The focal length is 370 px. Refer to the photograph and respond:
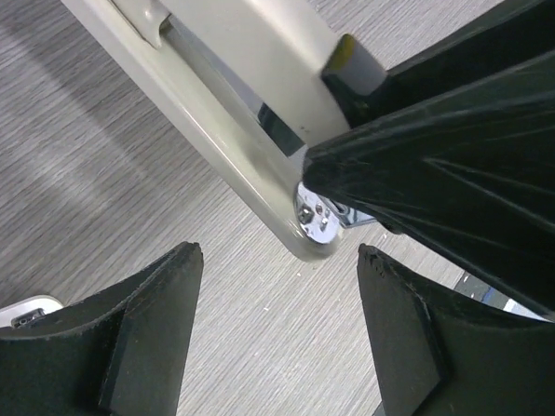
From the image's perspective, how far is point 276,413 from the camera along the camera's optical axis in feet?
0.896

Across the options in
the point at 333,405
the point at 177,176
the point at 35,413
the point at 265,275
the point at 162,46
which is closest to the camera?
the point at 35,413

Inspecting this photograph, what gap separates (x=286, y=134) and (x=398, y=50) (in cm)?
22.8

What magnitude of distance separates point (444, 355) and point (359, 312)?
0.252 metres

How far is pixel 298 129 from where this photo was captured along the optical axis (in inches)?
4.29

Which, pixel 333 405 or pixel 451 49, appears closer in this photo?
pixel 451 49

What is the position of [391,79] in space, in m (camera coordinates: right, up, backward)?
(0.036, 0.040, -0.114)

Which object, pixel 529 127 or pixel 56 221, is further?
pixel 56 221

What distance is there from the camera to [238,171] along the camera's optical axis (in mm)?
124

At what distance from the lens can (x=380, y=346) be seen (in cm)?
11.4

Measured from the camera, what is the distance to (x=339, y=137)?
10.2 centimetres

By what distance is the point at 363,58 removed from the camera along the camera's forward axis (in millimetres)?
102

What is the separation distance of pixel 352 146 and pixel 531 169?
0.041 meters

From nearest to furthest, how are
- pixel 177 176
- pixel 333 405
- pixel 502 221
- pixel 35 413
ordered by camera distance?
pixel 35 413 < pixel 502 221 < pixel 177 176 < pixel 333 405

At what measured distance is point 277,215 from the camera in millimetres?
137

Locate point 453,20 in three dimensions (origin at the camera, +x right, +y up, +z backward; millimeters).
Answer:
(168, 178, -339)

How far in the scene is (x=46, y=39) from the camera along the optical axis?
0.562 feet

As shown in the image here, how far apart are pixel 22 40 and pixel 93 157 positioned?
0.193 ft

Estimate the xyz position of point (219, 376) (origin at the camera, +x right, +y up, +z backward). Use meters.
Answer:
(-0.039, -0.112, -0.243)

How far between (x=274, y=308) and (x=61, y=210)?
14.9cm

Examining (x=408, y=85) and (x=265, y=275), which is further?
(x=265, y=275)

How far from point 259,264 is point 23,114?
156mm

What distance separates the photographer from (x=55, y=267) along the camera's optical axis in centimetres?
18.4
